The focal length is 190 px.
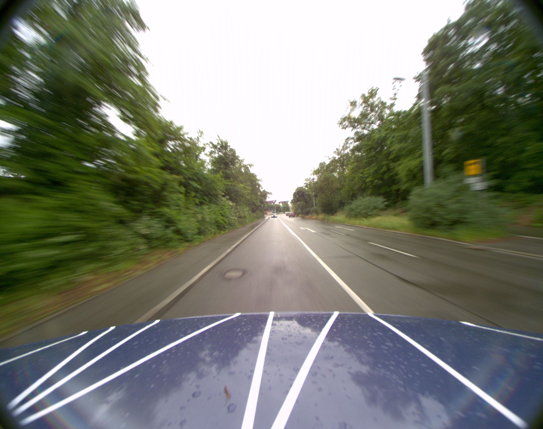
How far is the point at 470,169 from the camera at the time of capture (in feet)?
27.1

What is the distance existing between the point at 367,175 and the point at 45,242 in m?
30.8

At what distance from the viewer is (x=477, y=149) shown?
14.2 meters

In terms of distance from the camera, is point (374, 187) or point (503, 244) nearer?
point (503, 244)

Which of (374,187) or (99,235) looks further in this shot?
(374,187)

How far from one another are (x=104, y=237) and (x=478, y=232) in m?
13.1

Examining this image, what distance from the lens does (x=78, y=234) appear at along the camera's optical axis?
15.9 feet

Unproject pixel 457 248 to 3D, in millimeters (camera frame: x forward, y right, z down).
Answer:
(7680, 7456, 1274)

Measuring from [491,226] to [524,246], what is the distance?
1.79 m

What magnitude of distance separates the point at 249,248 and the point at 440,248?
8686 millimetres

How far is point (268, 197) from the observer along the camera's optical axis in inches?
2588

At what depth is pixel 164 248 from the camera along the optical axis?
786 cm

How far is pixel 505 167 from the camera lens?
14673 millimetres

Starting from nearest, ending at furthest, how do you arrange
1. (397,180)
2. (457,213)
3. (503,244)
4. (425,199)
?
(503,244), (457,213), (425,199), (397,180)

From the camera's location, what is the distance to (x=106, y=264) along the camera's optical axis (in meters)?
5.15

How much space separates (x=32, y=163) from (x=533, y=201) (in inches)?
888

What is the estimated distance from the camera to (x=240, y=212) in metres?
23.1

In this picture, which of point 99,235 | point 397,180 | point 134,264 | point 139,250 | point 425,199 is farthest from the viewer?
point 397,180

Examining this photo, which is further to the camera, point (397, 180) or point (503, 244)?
point (397, 180)

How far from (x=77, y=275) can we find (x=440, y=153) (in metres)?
24.6

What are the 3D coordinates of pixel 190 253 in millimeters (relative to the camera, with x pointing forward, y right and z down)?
(7944, -3432, 1517)

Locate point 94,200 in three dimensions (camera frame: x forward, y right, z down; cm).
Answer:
(489, -457, -42)

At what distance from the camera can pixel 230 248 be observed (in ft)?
28.0
